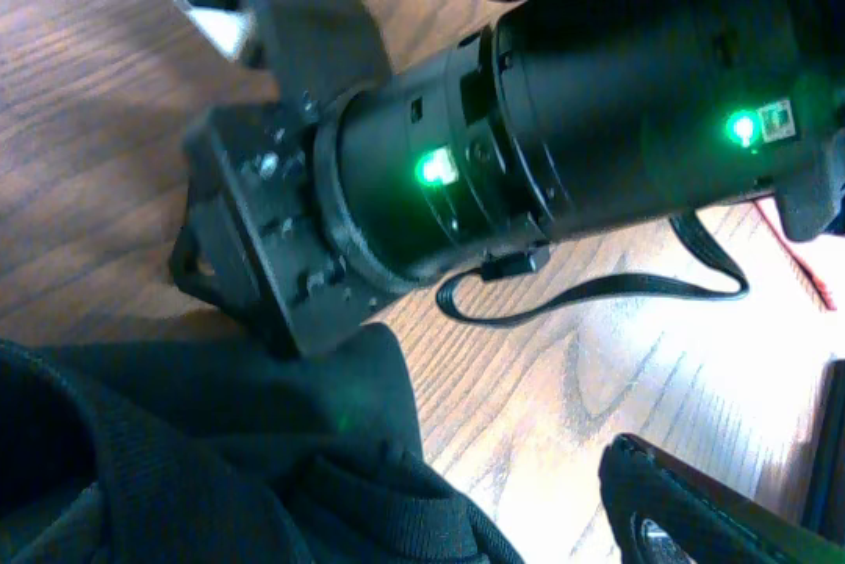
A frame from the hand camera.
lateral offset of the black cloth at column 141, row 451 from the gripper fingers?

left: 4.1 centimeters

